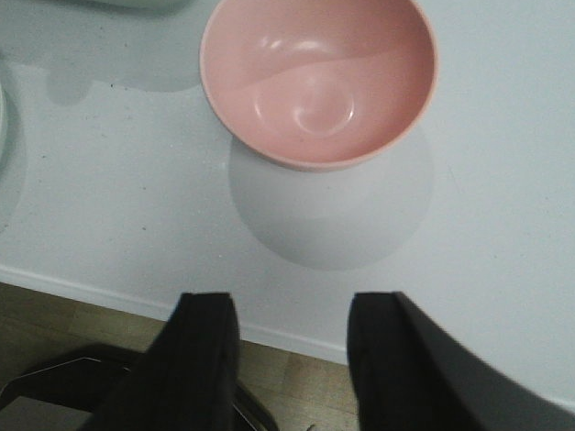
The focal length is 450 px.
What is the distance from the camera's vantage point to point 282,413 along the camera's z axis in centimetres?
98.9

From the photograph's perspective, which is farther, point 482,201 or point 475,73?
point 475,73

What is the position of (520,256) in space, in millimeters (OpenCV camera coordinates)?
(144, 25, 285)

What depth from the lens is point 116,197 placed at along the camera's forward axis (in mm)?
295

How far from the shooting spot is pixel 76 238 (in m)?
0.288

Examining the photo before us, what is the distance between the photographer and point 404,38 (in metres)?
0.270

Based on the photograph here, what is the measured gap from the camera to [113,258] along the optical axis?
28.5cm

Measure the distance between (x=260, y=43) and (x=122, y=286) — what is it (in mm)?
176

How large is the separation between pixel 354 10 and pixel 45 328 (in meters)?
1.029

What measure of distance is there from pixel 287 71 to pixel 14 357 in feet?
3.384

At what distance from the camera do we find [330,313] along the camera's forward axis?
10.90 inches

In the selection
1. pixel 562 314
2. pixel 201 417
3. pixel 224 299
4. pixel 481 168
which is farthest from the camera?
pixel 481 168

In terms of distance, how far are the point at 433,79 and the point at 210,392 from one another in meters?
0.224

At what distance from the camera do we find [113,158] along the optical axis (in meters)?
0.302

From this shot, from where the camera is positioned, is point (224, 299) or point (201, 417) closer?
point (201, 417)

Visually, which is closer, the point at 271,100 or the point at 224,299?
the point at 224,299

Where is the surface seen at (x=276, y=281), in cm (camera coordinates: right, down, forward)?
(-0.7, 4.1, 28.2)

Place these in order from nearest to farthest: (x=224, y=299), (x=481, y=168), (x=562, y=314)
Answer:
(x=224, y=299) → (x=562, y=314) → (x=481, y=168)

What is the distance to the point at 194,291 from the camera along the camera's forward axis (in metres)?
0.279

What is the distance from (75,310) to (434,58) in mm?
1015

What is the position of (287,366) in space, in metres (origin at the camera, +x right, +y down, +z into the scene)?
(0.000, 0.333, 1.012)

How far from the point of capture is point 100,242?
0.944 ft

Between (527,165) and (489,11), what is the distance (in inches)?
4.72
